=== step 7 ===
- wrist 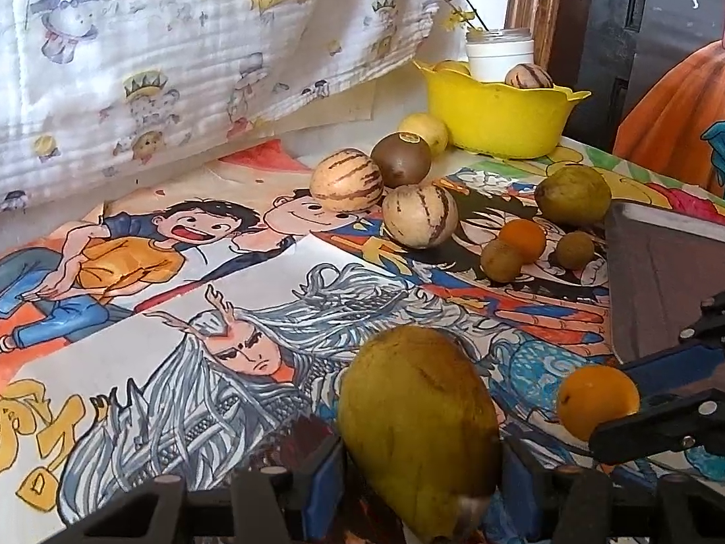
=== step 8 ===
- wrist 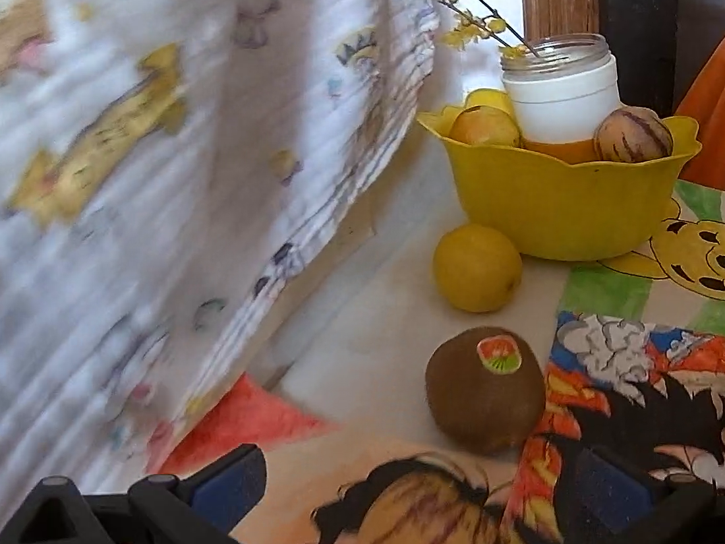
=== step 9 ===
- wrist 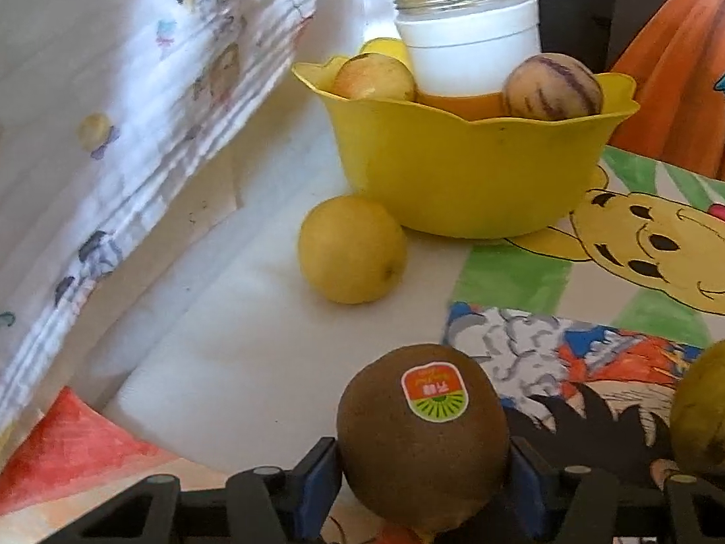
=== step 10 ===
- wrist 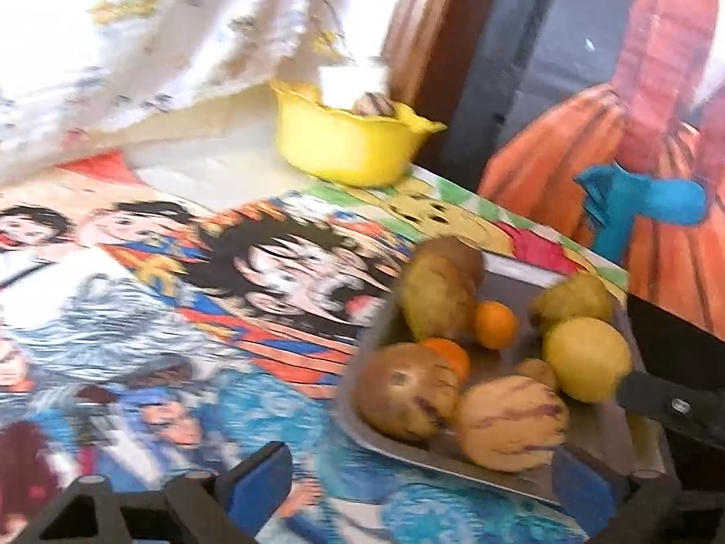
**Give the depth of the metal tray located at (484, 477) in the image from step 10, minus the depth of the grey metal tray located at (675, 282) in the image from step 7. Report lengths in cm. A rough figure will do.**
-12

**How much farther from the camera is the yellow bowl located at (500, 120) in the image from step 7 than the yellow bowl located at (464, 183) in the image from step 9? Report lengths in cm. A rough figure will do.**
26

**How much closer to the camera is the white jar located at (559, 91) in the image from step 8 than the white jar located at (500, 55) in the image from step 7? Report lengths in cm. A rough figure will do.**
21

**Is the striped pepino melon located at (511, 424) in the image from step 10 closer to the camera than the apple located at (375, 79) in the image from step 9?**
Yes

